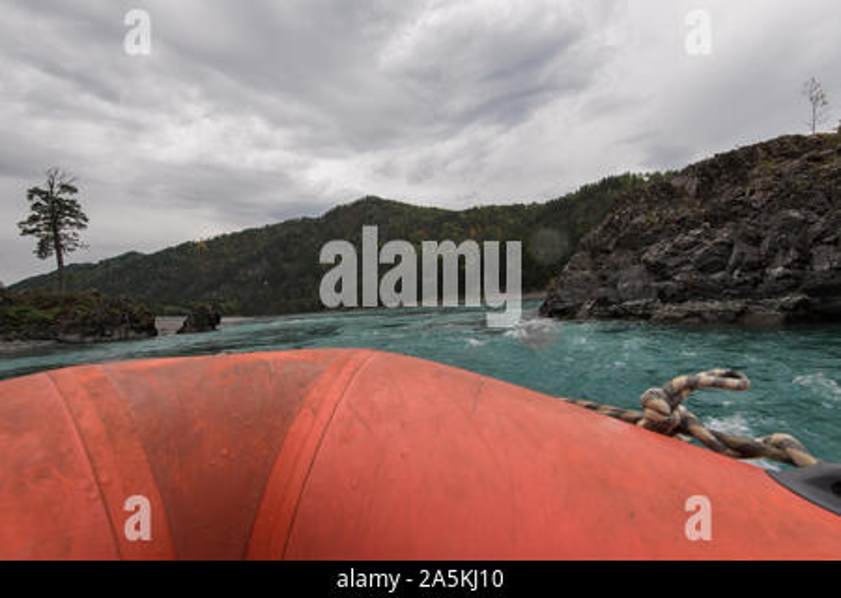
what is distance of the rope on raft at x=690, y=427 to the camera
51.8 centimeters
